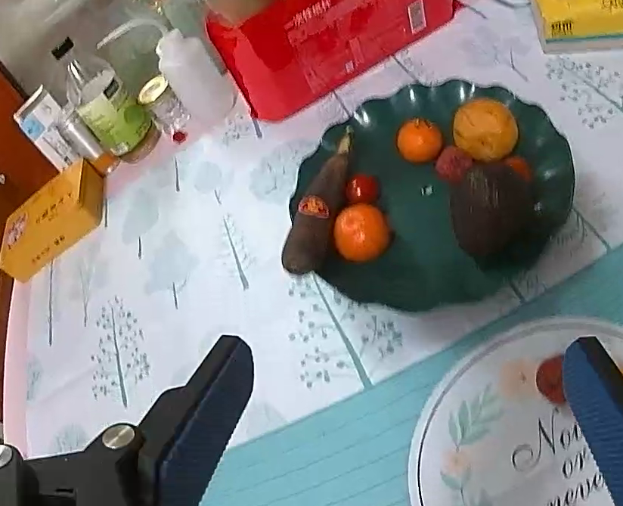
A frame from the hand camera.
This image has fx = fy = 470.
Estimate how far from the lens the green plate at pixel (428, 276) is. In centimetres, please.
34.3cm.
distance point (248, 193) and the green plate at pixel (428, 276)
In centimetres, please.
22.2cm.
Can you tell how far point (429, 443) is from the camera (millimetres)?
286mm.
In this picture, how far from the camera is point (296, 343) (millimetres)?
368mm.
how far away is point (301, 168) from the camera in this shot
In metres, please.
0.428m.
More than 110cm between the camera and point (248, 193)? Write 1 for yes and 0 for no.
0
